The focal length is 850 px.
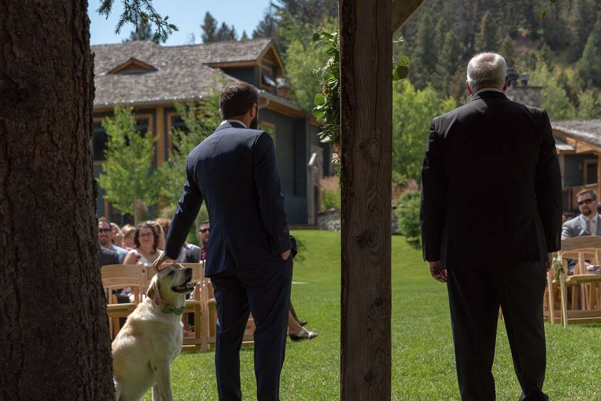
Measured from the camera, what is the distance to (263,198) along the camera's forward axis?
5.07 meters

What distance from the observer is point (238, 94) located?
18.1ft

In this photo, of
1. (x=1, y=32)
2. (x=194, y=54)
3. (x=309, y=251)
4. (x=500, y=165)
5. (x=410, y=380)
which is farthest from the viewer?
(x=194, y=54)

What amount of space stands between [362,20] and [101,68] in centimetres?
3903

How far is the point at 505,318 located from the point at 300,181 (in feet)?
129

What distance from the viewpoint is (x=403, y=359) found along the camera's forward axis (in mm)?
8457

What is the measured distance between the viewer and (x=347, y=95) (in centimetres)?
404

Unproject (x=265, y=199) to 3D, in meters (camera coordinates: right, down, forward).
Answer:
(-0.21, -0.01, 5.06)

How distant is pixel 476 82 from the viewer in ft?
16.6

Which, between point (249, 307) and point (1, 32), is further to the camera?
point (249, 307)

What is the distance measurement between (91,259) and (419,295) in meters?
15.2

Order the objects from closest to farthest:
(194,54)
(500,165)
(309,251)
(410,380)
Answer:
(500,165) < (410,380) < (309,251) < (194,54)

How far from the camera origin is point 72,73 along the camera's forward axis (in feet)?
12.6

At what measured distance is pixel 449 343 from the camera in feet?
31.4

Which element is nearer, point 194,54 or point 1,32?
point 1,32

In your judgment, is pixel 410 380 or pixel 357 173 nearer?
pixel 357 173

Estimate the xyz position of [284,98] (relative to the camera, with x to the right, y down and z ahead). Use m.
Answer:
(-0.80, -5.00, 41.62)

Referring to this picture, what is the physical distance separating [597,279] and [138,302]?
18.9ft

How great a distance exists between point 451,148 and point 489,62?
25.1 inches

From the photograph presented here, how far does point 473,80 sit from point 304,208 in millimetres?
39311

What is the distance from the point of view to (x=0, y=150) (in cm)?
365

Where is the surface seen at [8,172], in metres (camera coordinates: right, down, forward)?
(-1.26, -0.12, 3.66)

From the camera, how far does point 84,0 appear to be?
3939 millimetres
